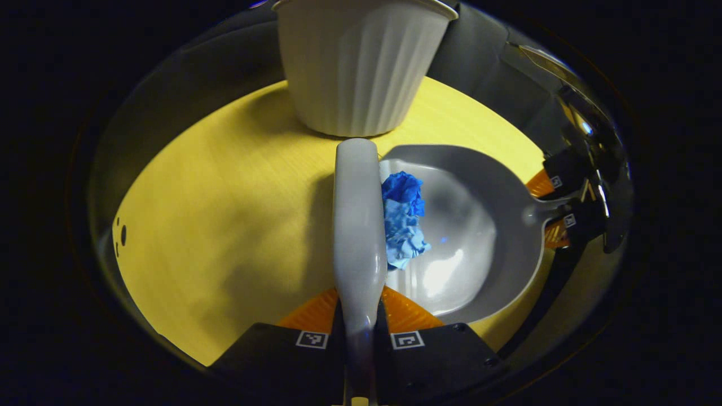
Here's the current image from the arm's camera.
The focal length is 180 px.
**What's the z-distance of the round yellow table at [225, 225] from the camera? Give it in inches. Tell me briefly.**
6.3 inches from the camera.

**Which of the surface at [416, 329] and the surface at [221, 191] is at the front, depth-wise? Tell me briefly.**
The surface at [416, 329], it seems.

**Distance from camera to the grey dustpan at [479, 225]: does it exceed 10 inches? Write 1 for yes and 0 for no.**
0

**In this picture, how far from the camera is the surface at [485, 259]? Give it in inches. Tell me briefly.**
Somewhere near 6.3 inches.

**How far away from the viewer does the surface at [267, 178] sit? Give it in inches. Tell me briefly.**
Maybe 7.3 inches.

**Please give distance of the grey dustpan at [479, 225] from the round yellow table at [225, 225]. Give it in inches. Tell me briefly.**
About 11.6 inches.

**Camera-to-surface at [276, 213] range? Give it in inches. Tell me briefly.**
6.8 inches.

